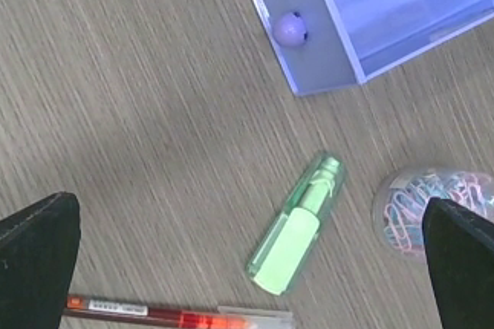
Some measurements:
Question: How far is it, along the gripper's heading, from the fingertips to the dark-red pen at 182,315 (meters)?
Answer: 0.05m

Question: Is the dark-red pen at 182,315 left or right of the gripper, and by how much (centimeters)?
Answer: 4cm to the left

